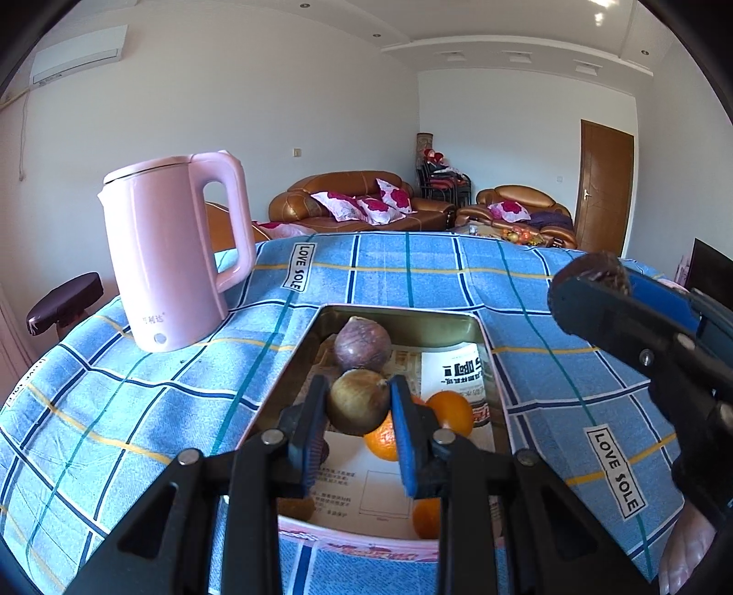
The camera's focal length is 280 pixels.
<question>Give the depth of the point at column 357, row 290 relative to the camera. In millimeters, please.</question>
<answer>Approx. 370 millimeters.</answer>
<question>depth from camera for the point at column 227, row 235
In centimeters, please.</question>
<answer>Approx. 97.6 centimeters.</answer>
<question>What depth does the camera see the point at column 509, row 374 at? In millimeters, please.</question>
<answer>Approx. 234 millimeters.</answer>
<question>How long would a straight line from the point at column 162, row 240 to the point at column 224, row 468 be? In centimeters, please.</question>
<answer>Approx. 27.1 centimeters.</answer>
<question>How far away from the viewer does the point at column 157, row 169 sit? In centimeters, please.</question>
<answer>Approx. 20.1 centimeters.</answer>
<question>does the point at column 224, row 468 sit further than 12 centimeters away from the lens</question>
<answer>No.</answer>
